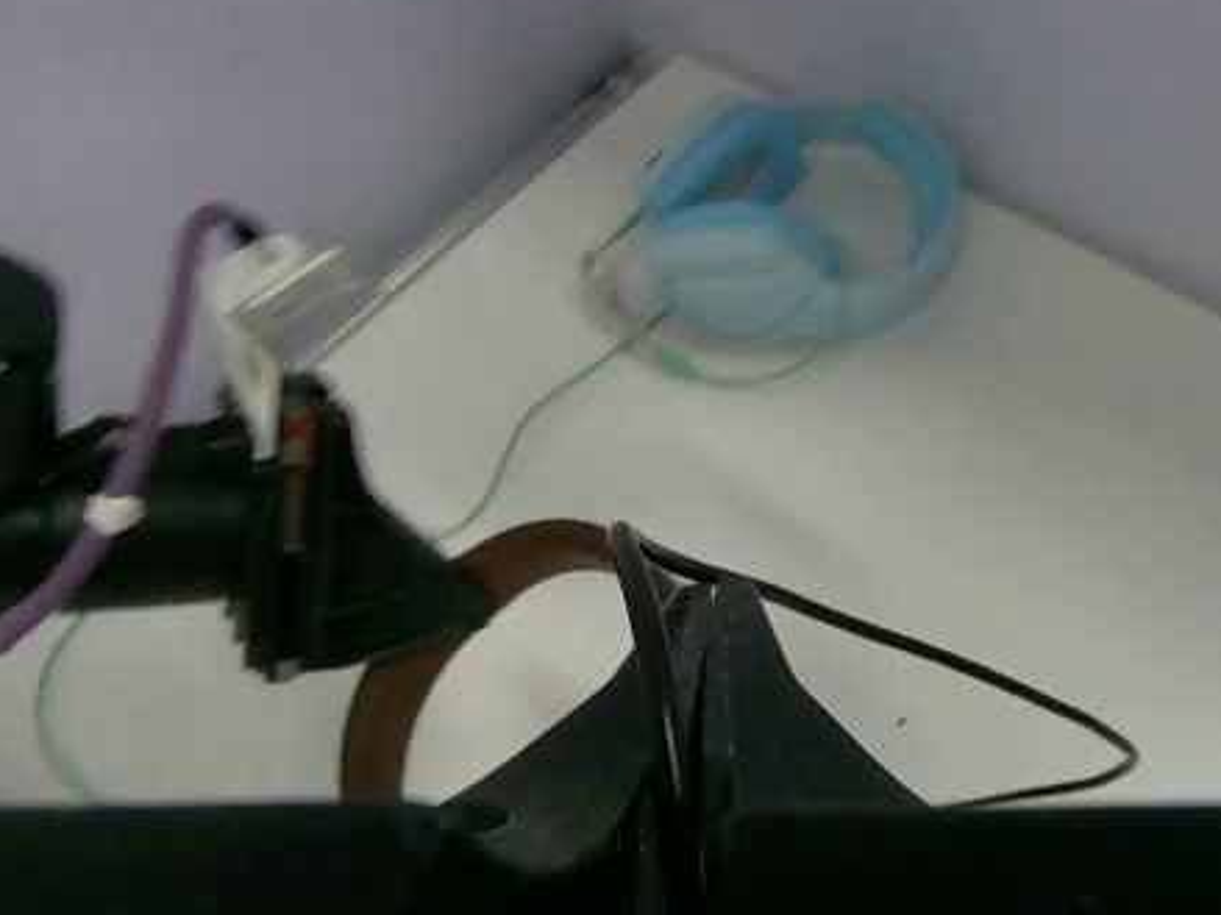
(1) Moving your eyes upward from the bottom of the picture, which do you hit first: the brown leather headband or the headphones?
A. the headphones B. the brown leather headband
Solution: B.
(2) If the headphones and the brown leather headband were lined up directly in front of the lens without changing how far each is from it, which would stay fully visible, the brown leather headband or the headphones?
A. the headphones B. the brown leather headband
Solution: B.
